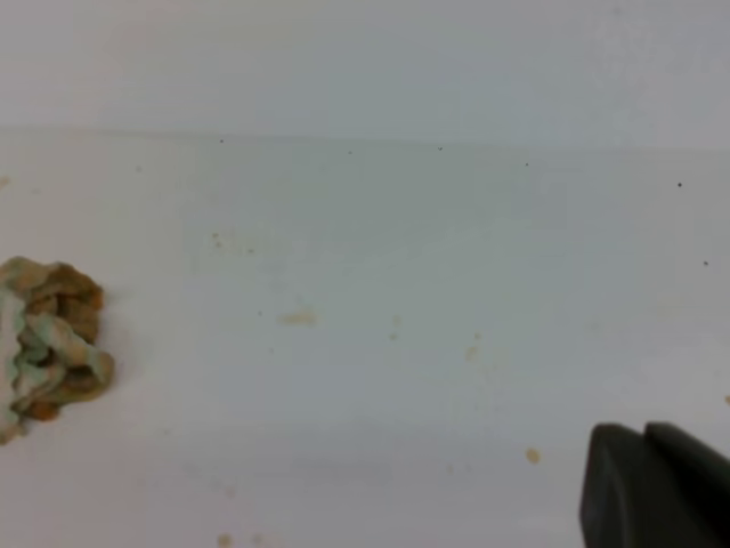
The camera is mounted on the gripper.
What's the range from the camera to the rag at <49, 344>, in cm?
35.5 cm
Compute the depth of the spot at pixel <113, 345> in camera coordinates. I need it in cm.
38.7 cm
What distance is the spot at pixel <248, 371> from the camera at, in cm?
38.1 cm
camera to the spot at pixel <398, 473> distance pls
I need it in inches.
13.1 in
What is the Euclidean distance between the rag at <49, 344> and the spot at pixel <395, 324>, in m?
0.192 m
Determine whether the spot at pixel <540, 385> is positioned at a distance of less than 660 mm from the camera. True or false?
True
